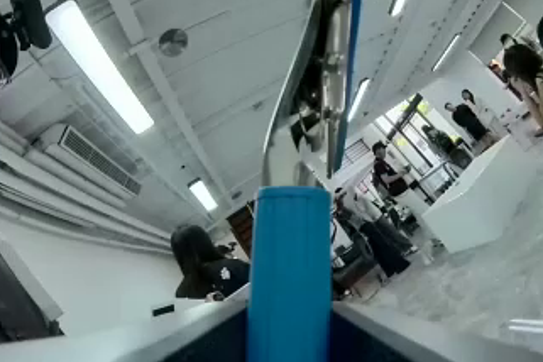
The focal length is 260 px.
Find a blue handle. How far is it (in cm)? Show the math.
Position in the image: (288, 301)
Opposite edges: (249, 303), (331, 306)
Span in pixels = √((331 - 249)² + (306 - 303)²) = 82 px
Real span ≈ 2.9 cm
Distance from the camera = focal length × real span / span in pixels = 260 × 2.9 / 82 = 9.2 cm
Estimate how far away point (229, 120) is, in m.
3.04
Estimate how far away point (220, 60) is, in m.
2.20
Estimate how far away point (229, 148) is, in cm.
352.2
